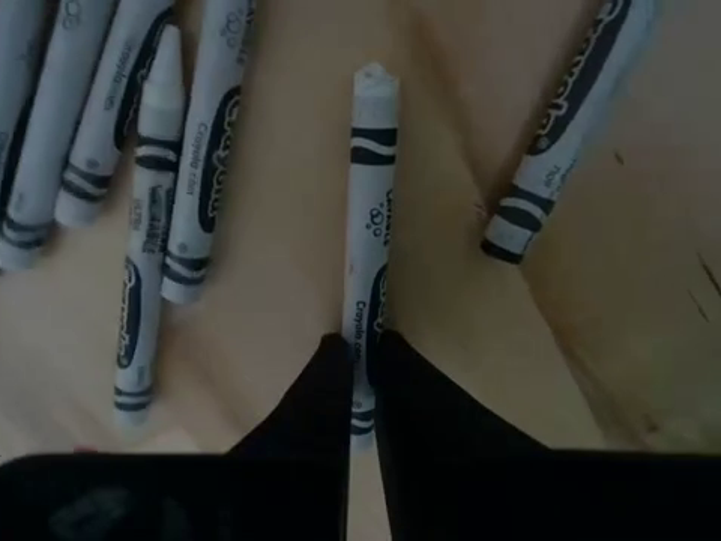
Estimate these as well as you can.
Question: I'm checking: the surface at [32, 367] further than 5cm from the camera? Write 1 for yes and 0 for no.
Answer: 1

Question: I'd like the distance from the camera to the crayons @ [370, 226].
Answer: about 9.1cm

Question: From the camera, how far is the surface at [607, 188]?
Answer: about 9.3cm

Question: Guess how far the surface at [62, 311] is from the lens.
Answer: about 10.8cm

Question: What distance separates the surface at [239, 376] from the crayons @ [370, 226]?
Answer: about 5.0cm

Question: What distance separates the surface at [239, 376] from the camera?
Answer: about 11.2cm

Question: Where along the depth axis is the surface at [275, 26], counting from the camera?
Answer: about 8.4cm

